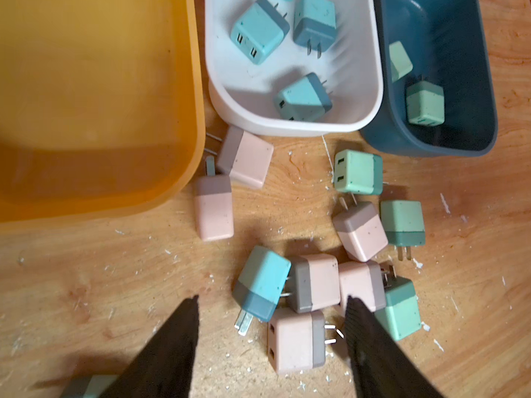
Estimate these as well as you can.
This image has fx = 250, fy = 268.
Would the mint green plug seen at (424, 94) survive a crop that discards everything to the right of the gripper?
No

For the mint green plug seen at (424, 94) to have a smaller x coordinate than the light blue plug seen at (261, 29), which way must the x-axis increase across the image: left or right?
Left

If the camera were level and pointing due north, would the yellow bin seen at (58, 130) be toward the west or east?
West

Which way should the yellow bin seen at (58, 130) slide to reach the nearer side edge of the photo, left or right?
Left

